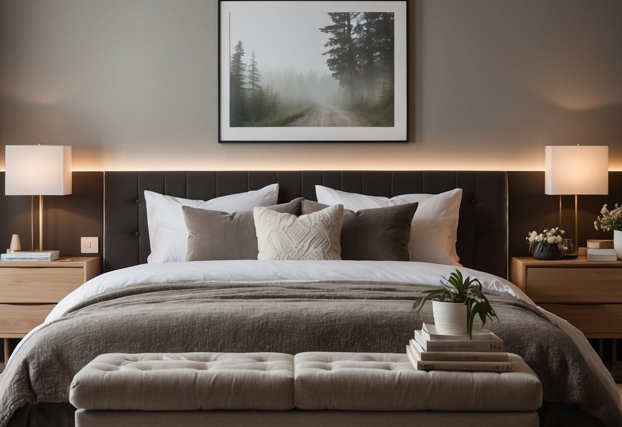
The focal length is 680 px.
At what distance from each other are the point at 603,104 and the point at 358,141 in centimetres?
157

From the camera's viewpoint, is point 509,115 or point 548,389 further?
point 509,115

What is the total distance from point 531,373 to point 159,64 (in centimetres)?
312

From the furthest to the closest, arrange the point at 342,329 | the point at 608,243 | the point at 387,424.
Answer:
the point at 608,243 > the point at 342,329 > the point at 387,424

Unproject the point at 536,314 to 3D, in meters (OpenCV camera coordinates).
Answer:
(0.88, 0.40, 2.66)

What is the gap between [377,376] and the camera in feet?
6.76

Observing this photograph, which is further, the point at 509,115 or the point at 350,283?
the point at 509,115

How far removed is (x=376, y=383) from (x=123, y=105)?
9.63 feet

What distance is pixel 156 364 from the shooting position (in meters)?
2.18

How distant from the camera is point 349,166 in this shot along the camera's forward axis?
4404 millimetres

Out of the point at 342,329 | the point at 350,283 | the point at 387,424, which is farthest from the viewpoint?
the point at 350,283

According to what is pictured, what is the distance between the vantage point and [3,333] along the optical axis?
150 inches

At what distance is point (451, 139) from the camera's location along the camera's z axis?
438 centimetres

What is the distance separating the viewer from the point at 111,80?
4330 millimetres

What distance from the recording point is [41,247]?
4134mm

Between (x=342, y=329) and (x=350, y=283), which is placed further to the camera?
(x=350, y=283)

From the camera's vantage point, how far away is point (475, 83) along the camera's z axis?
14.3 ft

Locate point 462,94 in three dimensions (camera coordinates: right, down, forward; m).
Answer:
(0.96, -0.76, 4.37)

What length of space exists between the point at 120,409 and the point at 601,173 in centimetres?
314

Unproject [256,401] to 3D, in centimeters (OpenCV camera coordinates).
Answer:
(-16, 56, 203)

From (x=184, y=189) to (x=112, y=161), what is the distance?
1.71ft

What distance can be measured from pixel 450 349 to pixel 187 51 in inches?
115

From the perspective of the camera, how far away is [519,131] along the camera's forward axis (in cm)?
437
